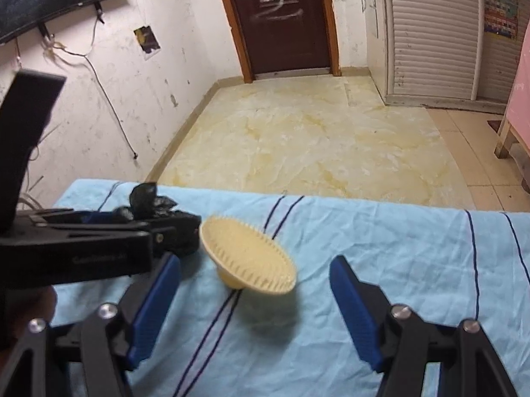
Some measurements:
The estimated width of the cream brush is 45 millimeters.
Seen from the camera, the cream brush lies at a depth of 164 millimeters.
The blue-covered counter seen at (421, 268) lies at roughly 147 millimeters from the camera.
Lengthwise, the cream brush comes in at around 68 millimeters.
